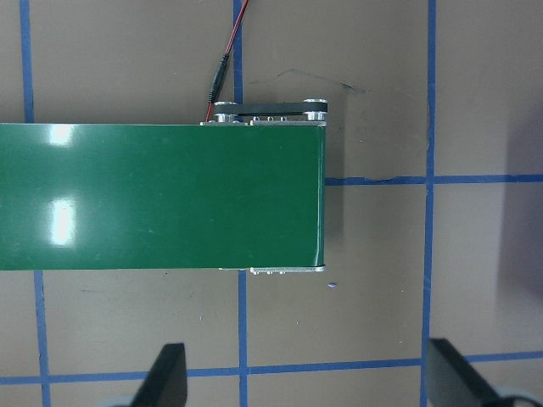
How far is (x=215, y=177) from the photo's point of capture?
402 millimetres

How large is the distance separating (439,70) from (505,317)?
332mm

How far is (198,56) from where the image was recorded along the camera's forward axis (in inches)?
18.05

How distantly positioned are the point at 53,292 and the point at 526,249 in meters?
0.597

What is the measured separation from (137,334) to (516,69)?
0.574 m

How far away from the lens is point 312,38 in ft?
1.530

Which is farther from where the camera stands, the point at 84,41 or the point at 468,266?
the point at 468,266

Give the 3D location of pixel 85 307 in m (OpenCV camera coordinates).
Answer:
(-0.230, 0.127, 0.475)

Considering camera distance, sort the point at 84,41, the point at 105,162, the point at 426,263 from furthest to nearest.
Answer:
1. the point at 426,263
2. the point at 84,41
3. the point at 105,162

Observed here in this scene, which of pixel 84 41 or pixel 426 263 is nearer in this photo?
pixel 84 41

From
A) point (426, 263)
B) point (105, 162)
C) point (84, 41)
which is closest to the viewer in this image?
point (105, 162)

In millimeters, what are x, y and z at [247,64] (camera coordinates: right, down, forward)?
(-33, -164, 463)

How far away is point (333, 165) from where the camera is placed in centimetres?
48.2

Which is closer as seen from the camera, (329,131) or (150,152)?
(150,152)

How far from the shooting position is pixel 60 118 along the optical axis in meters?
0.453

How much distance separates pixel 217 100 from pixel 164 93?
0.205ft

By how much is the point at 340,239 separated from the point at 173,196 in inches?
8.38

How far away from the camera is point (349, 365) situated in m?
0.507

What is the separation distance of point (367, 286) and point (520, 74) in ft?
1.074

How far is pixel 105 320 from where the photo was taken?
1.569 feet

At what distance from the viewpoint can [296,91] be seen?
0.471 metres

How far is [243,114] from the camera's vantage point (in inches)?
16.57

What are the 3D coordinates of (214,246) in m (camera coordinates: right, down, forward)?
(-0.063, 0.045, 0.407)
